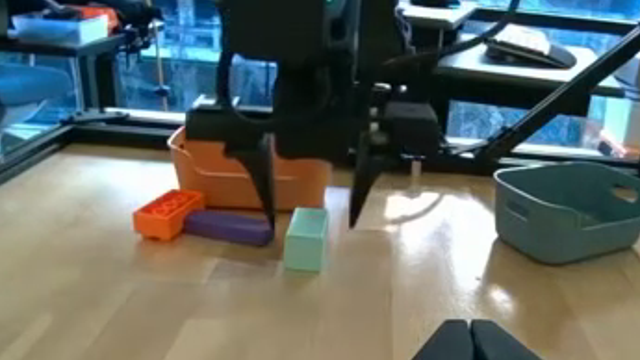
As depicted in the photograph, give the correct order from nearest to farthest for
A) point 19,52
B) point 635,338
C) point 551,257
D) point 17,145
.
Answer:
point 635,338 < point 551,257 < point 17,145 < point 19,52

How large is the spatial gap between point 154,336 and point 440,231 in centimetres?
29.3

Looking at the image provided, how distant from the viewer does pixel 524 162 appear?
0.751 meters

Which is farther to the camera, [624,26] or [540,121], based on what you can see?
[624,26]

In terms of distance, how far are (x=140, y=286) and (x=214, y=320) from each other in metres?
0.074

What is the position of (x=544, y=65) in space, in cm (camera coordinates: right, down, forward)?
(46.1, -23.5, 120.4)

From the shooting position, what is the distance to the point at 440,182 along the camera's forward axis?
28.46 inches

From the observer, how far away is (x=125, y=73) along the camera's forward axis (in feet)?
7.983

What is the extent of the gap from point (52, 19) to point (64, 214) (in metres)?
1.694

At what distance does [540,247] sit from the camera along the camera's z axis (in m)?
0.517

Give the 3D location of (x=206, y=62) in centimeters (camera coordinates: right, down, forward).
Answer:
(-59.7, -63.3, 350.0)

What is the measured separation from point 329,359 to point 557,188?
1.137ft

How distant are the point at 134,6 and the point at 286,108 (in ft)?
7.525

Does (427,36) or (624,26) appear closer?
(427,36)

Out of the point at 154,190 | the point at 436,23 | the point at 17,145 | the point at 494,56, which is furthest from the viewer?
the point at 494,56

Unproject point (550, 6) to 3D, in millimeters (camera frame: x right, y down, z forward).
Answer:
(1327, -1001, 3401)

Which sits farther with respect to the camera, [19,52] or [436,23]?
[19,52]

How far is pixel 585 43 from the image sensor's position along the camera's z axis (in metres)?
3.417

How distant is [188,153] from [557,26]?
3.271 meters

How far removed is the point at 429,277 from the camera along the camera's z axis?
1.622ft

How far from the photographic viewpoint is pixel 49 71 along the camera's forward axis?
10.283 ft

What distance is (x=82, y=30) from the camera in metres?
2.060

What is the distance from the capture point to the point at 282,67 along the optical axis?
0.416m
